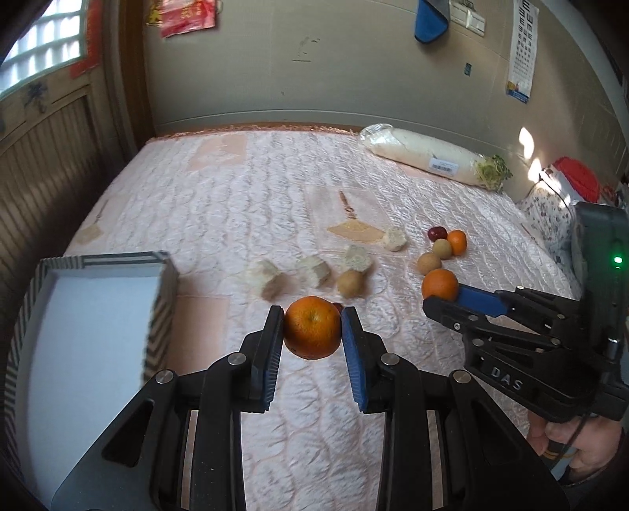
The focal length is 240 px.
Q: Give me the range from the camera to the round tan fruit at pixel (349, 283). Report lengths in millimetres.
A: 215 mm
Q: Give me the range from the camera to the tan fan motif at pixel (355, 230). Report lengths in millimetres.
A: 287 mm
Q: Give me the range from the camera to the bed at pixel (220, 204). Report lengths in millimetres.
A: 299 mm
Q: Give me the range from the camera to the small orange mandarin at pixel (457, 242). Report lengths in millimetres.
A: 260 mm
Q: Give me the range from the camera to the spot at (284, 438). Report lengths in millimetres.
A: 138 mm
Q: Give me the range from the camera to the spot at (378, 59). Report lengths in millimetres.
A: 517 mm
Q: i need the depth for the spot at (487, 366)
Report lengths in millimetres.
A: 90 mm
